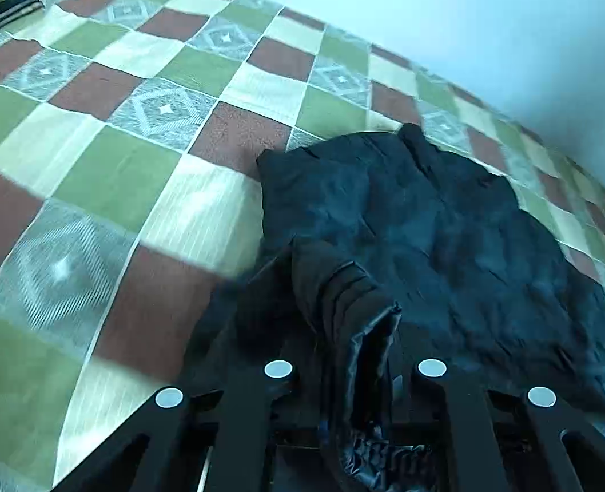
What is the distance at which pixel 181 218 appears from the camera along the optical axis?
0.30 metres

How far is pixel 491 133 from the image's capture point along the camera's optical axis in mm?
606

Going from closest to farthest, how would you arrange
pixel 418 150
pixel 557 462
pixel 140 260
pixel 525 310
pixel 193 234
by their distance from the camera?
pixel 557 462 < pixel 140 260 < pixel 193 234 < pixel 525 310 < pixel 418 150

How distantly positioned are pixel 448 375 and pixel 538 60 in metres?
0.87

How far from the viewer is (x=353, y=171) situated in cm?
35.2

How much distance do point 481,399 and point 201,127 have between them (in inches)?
14.50

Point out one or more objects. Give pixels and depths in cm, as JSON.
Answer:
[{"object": "dark navy puffer jacket", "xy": [448, 239], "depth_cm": 35.1}]

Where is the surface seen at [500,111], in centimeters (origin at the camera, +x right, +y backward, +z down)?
(46.9, -70.6, -32.0)

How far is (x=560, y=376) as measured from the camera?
290mm

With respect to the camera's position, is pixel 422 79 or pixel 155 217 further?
pixel 422 79

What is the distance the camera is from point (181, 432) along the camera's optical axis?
0.210 feet

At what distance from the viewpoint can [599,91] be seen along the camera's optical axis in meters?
0.60

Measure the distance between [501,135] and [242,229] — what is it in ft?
1.95

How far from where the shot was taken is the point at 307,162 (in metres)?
0.34

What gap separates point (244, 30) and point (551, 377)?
0.66 m

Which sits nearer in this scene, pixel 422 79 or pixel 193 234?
pixel 193 234

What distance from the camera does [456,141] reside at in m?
0.53

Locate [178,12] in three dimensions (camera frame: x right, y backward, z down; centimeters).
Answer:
(-23.3, -48.4, -38.9)
